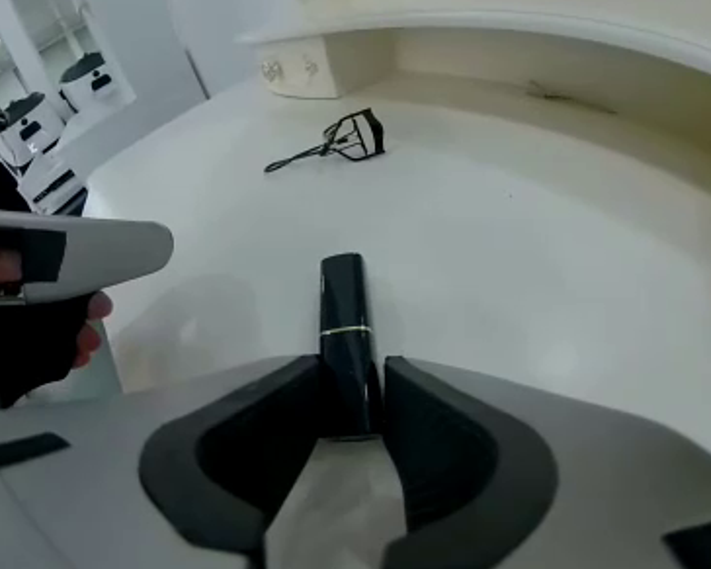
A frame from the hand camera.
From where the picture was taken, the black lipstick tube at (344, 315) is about 0.126 m away.
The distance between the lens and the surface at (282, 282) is 0.161 m.
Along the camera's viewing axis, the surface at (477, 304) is 0.129 m out.
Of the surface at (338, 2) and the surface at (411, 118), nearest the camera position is the surface at (411, 118).
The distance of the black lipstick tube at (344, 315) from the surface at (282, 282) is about 0.052 m.
